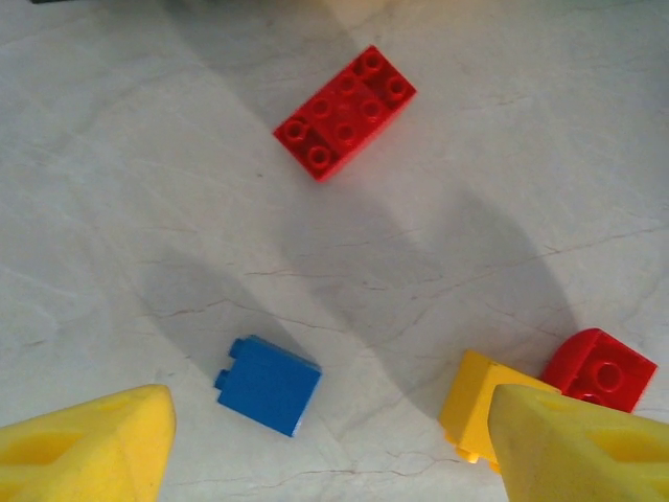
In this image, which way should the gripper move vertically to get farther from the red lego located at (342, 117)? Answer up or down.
Down

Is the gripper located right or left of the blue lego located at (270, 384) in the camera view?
Right

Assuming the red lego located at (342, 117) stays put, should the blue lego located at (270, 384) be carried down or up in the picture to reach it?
Up

